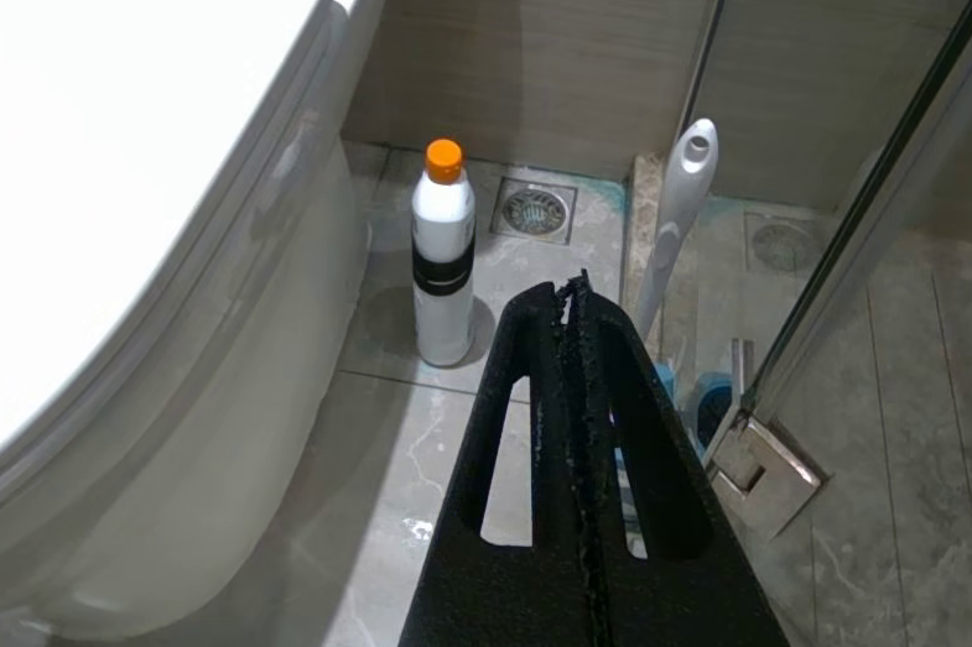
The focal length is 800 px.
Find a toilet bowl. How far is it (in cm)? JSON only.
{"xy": [26, 229], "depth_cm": 39.4}
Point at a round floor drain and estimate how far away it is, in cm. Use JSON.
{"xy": [533, 208], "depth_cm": 103.4}
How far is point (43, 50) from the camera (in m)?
0.464
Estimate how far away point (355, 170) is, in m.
1.060
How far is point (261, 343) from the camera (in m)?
0.723
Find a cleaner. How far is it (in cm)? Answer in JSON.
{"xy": [445, 196], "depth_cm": 71.2}
